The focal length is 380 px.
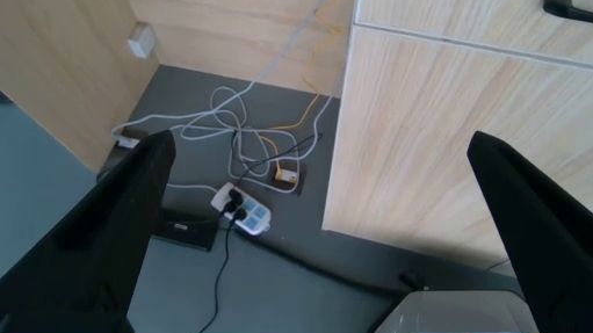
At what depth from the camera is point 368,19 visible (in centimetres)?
39.4

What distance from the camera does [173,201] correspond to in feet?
3.52

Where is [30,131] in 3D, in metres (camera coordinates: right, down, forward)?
(-0.817, -0.108, 1.182)

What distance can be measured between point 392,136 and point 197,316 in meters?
0.68

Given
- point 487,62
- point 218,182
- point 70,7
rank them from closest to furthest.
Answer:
point 487,62
point 70,7
point 218,182

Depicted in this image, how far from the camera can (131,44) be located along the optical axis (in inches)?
43.69

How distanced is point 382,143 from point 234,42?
0.69 metres

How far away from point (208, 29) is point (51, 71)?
0.41m

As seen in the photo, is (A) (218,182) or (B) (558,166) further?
(A) (218,182)

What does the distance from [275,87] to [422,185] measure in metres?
0.69

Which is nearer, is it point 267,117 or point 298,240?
point 298,240

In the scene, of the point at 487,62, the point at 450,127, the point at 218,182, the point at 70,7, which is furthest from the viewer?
the point at 218,182

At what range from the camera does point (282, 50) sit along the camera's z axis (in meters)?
1.09

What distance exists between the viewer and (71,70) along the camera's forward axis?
94.1cm

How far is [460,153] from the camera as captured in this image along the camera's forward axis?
1.850 ft

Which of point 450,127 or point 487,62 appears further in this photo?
point 450,127

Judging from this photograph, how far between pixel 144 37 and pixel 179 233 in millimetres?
584

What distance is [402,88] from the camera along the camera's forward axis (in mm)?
472

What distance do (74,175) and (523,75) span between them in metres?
1.14

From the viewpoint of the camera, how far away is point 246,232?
1036 mm

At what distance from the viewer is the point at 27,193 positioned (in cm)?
109.1

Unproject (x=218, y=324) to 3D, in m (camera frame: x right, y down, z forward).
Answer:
(-0.186, 0.379, 0.940)

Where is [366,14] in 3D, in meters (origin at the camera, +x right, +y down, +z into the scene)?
(0.072, -0.156, 0.389)
